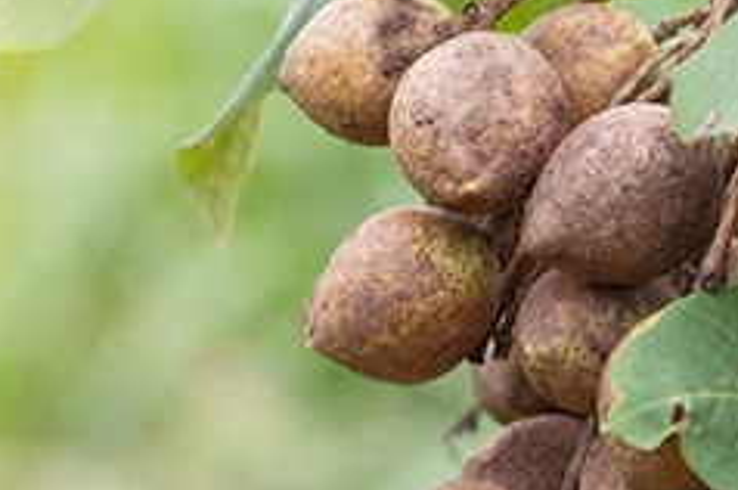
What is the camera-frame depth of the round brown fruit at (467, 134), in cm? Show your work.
Edges: (478, 30), (478, 216)
True size across the line of sight ≈ 2.3 cm
Size in pixels = 216 − 30 = 186 px
Focal length ≈ 4020 px
Depth = focal length × true size ÷ size in pixels = 4020 × 2.3 ÷ 186 = 49.7 cm
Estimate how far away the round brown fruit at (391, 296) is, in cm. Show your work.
Edges: (308, 298), (500, 298)
True size across the line of sight ≈ 2.4 cm
Size in pixels = 500 − 308 = 192 px
Depth = focal length × true size ÷ size in pixels = 4020 × 2.4 ÷ 192 = 50.2 cm
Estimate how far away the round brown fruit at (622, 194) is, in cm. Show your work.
Edges: (527, 198), (722, 198)
True size across the line of sight ≈ 2.4 cm
Size in pixels = 722 − 527 = 195 px
Depth = focal length × true size ÷ size in pixels = 4020 × 2.4 ÷ 195 = 49.5 cm
